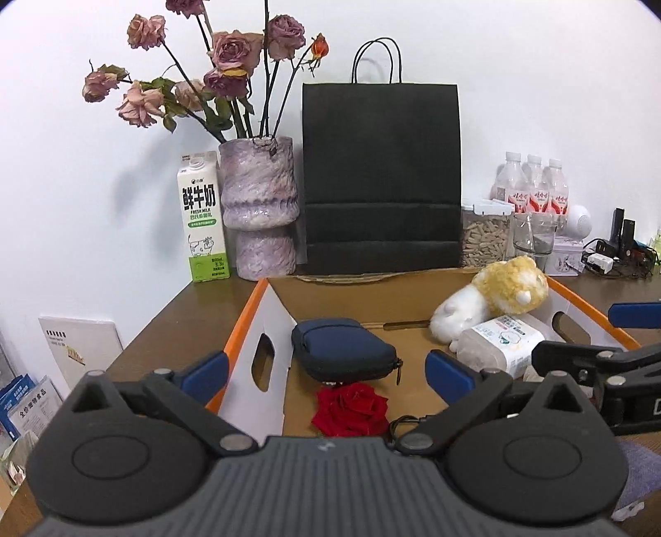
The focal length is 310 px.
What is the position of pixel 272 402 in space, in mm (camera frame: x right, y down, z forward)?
(-43, 98, 224)

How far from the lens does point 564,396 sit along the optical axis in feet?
0.23

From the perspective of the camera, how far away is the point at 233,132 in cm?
46.0

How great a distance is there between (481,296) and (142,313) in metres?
0.76

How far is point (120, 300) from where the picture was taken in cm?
69.0

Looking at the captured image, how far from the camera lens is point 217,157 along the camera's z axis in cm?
50.1

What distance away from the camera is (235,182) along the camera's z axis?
46.1 centimetres

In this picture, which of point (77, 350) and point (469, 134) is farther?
point (77, 350)

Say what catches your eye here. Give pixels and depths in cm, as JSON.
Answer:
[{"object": "milk carton", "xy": [203, 219], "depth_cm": 50.9}, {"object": "open cardboard box", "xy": [248, 326], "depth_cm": 24.8}, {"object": "black paper bag", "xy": [380, 178], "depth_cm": 46.5}, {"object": "navy pouch", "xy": [343, 349], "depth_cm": 22.5}, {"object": "wipes pack", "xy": [500, 343], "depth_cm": 23.8}, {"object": "yellow-and-white plush toy", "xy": [496, 298], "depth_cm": 27.6}]

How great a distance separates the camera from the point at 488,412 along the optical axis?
0.240ft

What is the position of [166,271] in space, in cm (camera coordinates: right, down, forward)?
(-37.7, -1.2, 65.4)

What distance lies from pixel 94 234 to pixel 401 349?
77.1cm

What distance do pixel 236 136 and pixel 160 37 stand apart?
0.23m

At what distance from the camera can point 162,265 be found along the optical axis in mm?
649

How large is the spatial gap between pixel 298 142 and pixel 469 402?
0.56 metres

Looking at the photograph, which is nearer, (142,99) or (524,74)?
(142,99)

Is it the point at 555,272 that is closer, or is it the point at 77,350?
the point at 555,272

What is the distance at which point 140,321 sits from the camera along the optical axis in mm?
709
